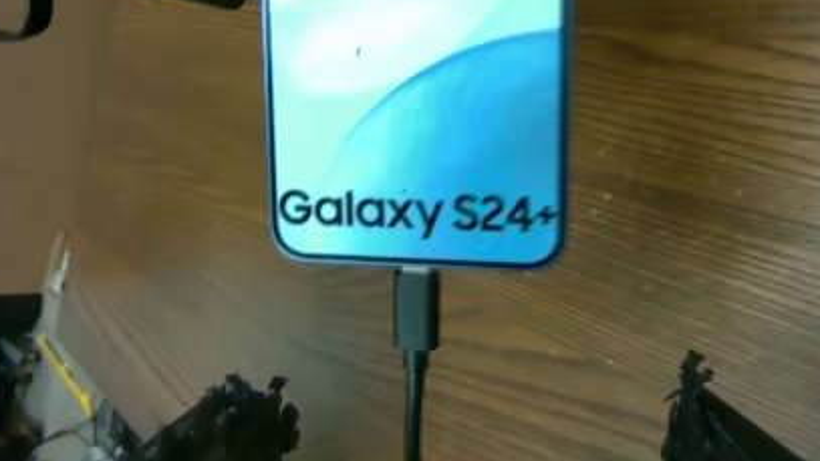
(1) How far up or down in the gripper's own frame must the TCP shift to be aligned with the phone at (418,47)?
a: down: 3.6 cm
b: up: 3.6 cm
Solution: b: up: 3.6 cm
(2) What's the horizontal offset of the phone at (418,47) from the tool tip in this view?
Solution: left: 1.4 cm
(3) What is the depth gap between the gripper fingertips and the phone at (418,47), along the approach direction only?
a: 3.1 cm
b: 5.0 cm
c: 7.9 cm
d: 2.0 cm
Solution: c: 7.9 cm
